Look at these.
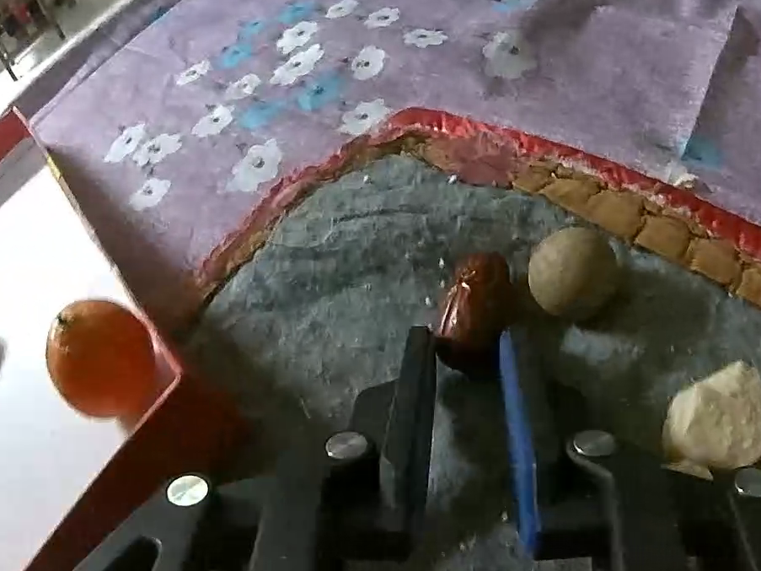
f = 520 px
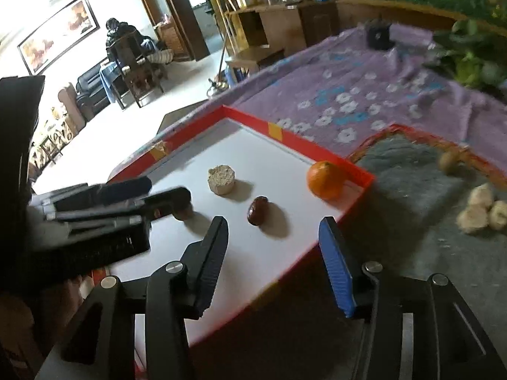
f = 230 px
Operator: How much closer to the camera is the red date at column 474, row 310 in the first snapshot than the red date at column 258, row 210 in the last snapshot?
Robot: 76 millimeters
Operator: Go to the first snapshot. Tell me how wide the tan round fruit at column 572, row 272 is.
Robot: around 23 millimeters
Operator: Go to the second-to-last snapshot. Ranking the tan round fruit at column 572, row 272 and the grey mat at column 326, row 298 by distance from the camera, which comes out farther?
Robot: the grey mat
